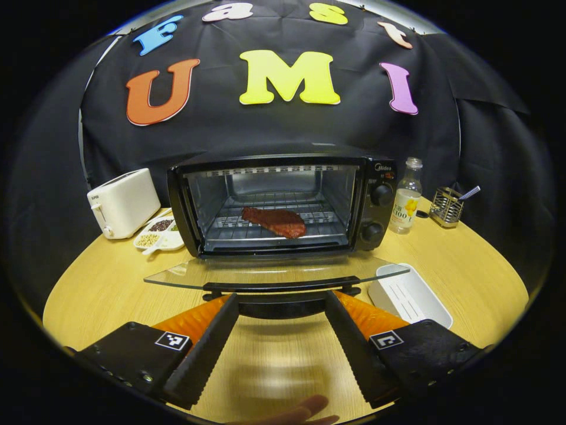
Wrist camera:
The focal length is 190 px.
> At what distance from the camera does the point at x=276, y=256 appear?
around 11.6 inches
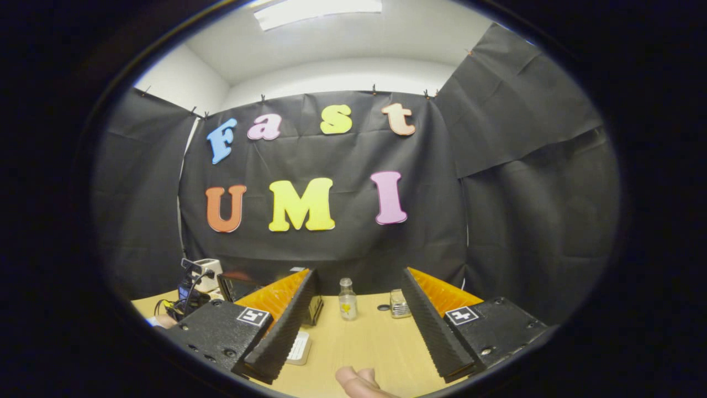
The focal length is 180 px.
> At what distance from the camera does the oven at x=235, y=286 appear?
around 19.8 inches
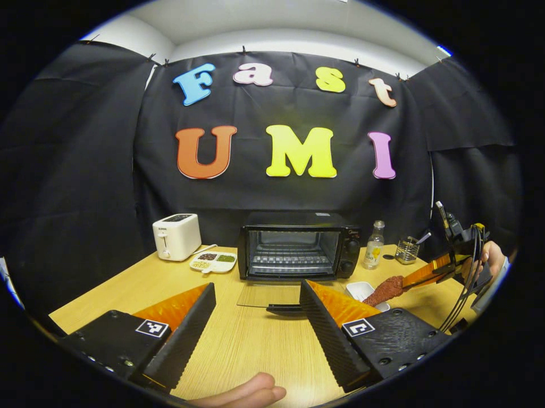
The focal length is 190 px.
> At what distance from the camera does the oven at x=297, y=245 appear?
around 26.4 inches
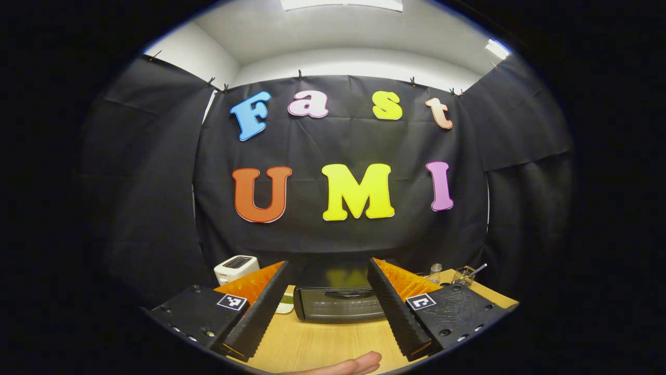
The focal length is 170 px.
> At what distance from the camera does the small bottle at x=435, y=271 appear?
around 15.0 inches
